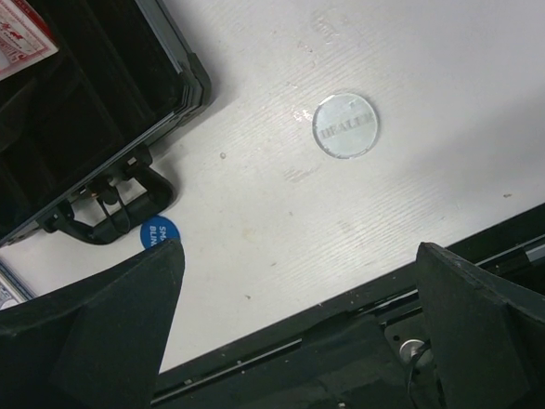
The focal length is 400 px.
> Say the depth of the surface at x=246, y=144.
about 15.4 inches
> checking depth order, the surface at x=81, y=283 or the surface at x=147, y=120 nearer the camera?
the surface at x=81, y=283
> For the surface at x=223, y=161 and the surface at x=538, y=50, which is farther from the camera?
the surface at x=223, y=161
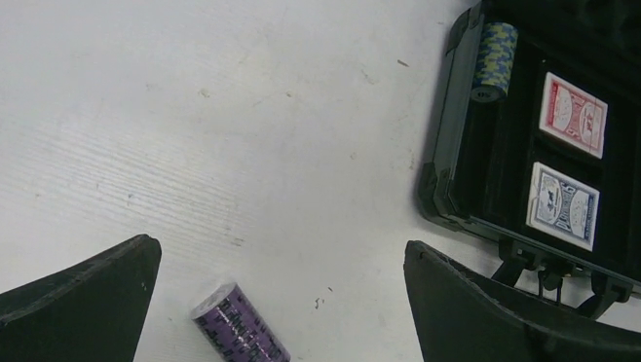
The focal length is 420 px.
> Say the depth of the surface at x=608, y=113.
about 19.0 inches
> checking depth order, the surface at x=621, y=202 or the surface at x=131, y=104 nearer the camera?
the surface at x=131, y=104
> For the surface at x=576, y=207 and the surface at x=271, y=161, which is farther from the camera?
the surface at x=576, y=207
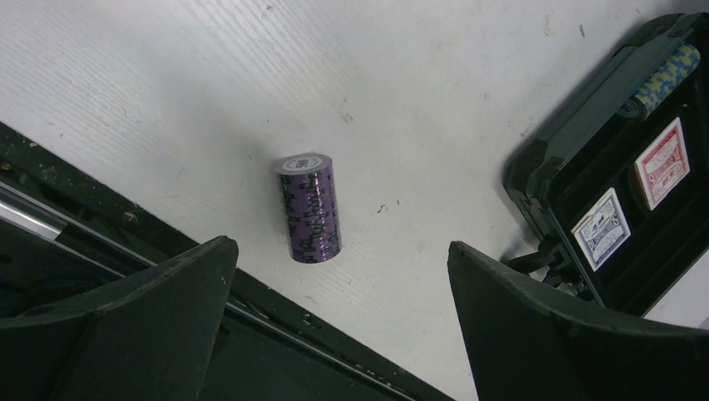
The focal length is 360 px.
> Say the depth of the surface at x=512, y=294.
about 3.5 inches
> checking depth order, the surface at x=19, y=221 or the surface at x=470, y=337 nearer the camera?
the surface at x=470, y=337
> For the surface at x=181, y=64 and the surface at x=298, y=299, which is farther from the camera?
the surface at x=298, y=299
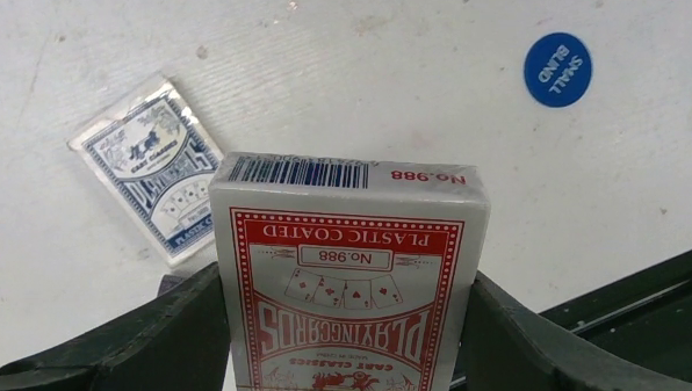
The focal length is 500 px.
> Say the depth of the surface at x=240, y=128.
about 12.2 inches
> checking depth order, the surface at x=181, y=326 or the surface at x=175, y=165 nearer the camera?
the surface at x=181, y=326
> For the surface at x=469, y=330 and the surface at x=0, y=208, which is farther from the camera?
the surface at x=0, y=208
